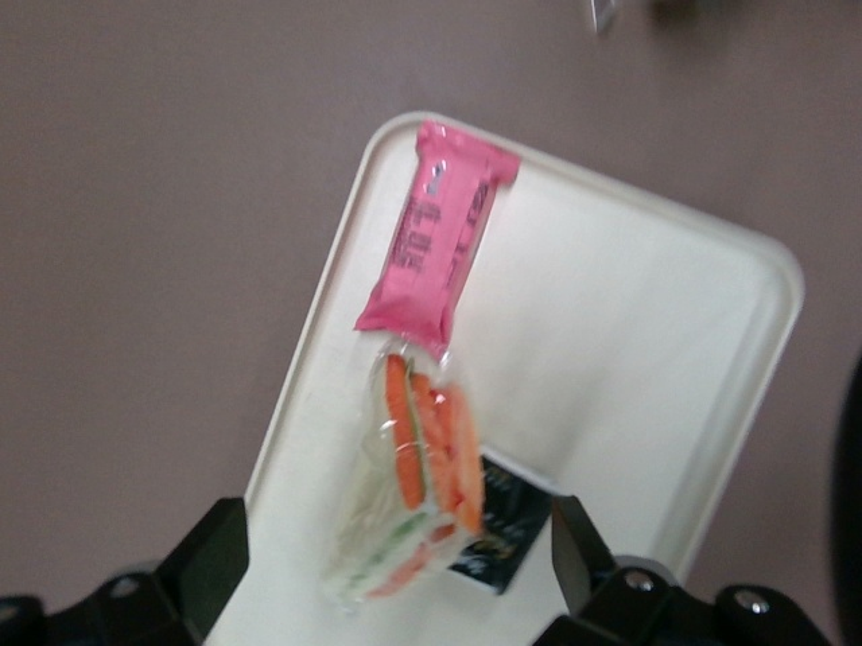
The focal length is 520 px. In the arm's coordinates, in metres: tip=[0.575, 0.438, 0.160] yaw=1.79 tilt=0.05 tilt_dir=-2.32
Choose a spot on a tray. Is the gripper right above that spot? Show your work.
Tray: at (624, 319)
Where the gripper would land: (411, 471)
Offset right in the picture: about 0.117 m
Offset up in the picture: about 0.039 m
Picture right, in the arm's axes = (cos(yaw), sin(yaw)) = (cos(1.79), sin(1.79)) = (-0.217, 0.976)
Picture up, in the arm's axes = (-sin(yaw), cos(yaw)) = (-0.976, -0.217)
Move = offset right * picture right + offset up * picture up = 0.117 * (-0.217, 0.976) + 0.039 * (-0.976, -0.217) = (-0.063, 0.106) m
Goal = tip + move = (0.575, 0.438) + (-0.063, 0.106) = (0.512, 0.544) m
Distance to move = sqrt((-0.063)^2 + 0.106^2) = 0.123 m
Lined up (within 0.02 m)? 0.123 >= 0.02, so no
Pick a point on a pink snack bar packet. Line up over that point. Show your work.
Pink snack bar packet: at (414, 296)
Where the gripper would land: (411, 471)
Offset right in the picture: about -0.005 m
Offset up in the picture: about 0.057 m
Picture right, in the arm's axes = (cos(yaw), sin(yaw)) = (cos(1.79), sin(1.79)) = (-0.217, 0.976)
Picture up, in the arm's axes = (-sin(yaw), cos(yaw)) = (-0.976, -0.217)
Move = offset right * picture right + offset up * picture up = -0.005 * (-0.217, 0.976) + 0.057 * (-0.976, -0.217) = (-0.055, -0.017) m
Goal = tip + move = (0.575, 0.438) + (-0.055, -0.017) = (0.520, 0.421) m
Distance to move = sqrt((-0.055)^2 + (-0.017)^2) = 0.058 m
Lined up to begin with (within 0.02 m)? 0.058 >= 0.02, so no
